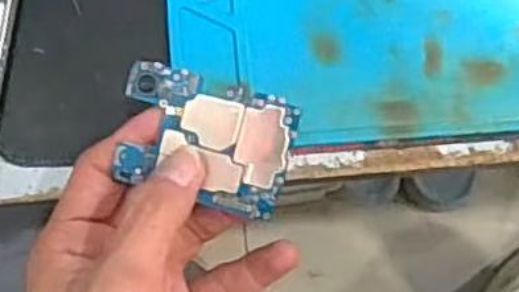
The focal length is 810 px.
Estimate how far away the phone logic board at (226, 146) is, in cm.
31.0
